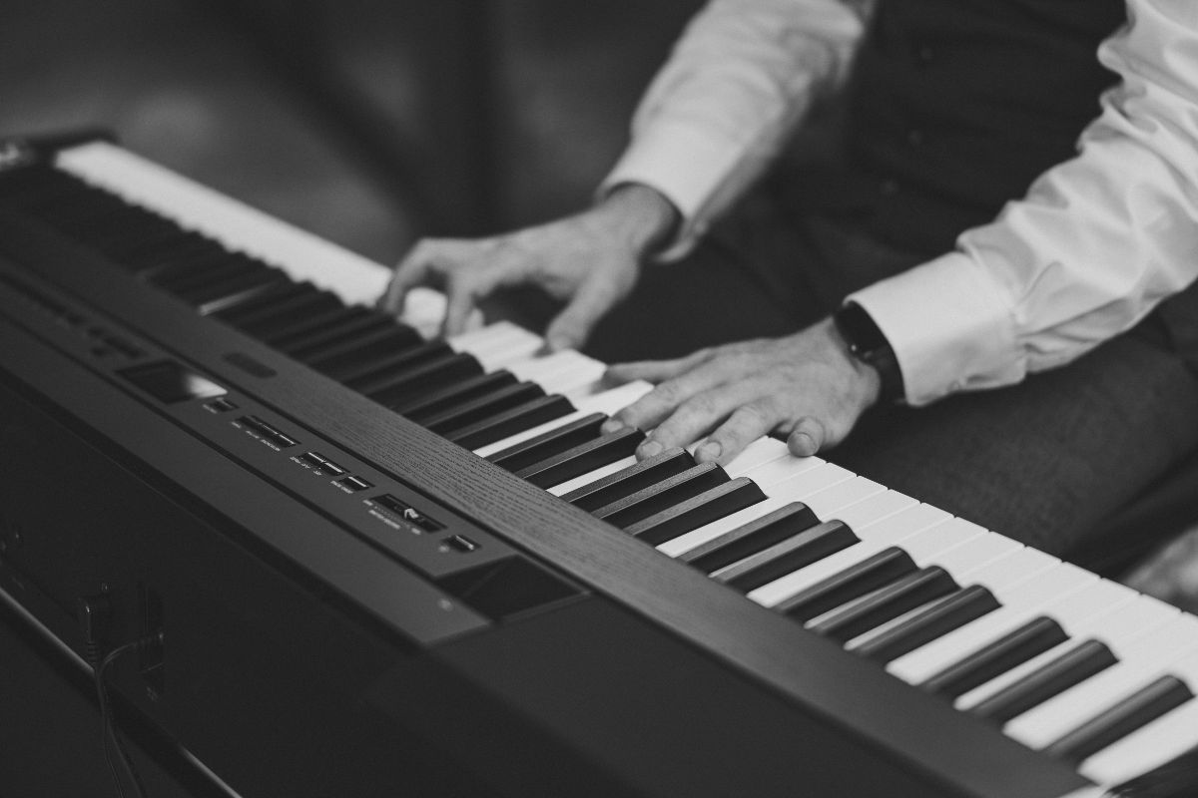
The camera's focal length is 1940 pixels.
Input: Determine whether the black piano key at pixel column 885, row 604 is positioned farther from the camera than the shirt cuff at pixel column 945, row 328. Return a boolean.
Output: False
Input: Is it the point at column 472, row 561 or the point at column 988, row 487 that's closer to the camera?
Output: The point at column 472, row 561
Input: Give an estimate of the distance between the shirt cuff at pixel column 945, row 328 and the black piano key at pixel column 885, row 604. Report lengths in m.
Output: 0.324 m
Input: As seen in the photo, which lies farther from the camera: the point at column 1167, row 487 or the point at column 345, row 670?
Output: The point at column 1167, row 487
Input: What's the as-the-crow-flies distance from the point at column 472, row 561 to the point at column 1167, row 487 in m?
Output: 0.603 m
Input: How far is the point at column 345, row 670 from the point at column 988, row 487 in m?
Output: 0.514 m
